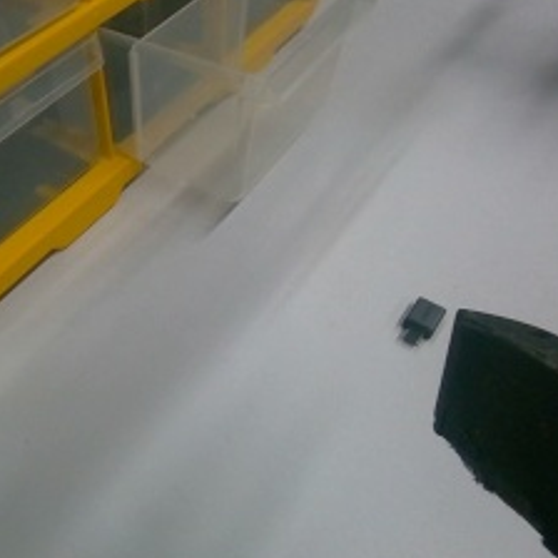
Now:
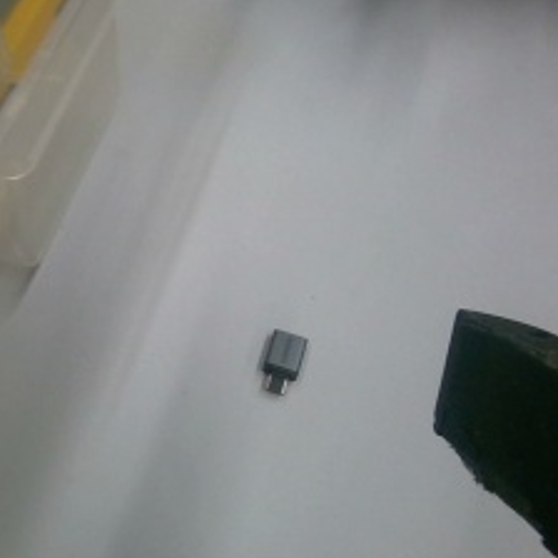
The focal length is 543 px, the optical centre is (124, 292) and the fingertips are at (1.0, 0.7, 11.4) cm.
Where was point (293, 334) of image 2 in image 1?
[434, 304]
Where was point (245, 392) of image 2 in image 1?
[383, 337]
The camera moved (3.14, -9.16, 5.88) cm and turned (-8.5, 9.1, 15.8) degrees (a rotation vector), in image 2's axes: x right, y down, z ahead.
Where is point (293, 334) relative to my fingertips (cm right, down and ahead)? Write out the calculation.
Match in image 1: (434, 304)
Lens distortion: small
With the camera's turn undone = (434, 304) rotated by (8.5, -9.1, -15.8) degrees = (315, 157)
Parallax in y = 157 - 334 = -177 px
Pixels from centre = 157 - 292 = -135 px
Depth = (focal length * move down - pixels from centre * move ahead) / parallax = (543 * (-9.16) - (-135) * 5.88) / (-177) = (-4973.88 - (-793.8)) / (-177) = -4180.08 / (-177) = 23.6 cm
Right of the camera = (x - centre x) * depth / focal length = (293 - 124) * 23.6 / 543 = 7.3 cm
Down from the camera = (y - centre y) * depth / focal length = (334 - 292) * 23.6 / 543 = 1.8 cm
Offset = (right, down, depth) - fingertips = (7.3, 1.8, 23.6) - (1.0, 0.7, 11.4) = (6.3, 1.1, 12.2) cm
Between the fingers? no
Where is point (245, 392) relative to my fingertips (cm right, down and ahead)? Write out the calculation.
Match in image 1: (383, 337)
Lens distortion: small
With the camera's turn undone = (383, 337) rotated by (8.5, -9.1, -15.8) degrees = (278, 200)
Parallax in y = 200 - 392 = -192 px
Pixels from centre = 200 - 292 = -92 px
Depth = (focal length * move down - pixels from centre * move ahead) / parallax = (543 * (-9.16) - (-92) * 5.88) / (-192) = (-4973.88 - (-540.96)) / (-192) = -4432.92 / (-192) = 23.1 cm
Right of the camera = (x - centre x) * depth / focal length = (245 - 124) * 23.1 / 543 = 5.1 cm
Down from the camera = (y - centre y) * depth / focal length = (392 - 292) * 23.1 / 543 = 4.3 cm
Offset = (right, down, depth) - fingertips = (5.1, 4.3, 23.1) - (1.0, 0.7, 11.4) = (4.1, 3.6, 11.7) cm
Between the fingers? no
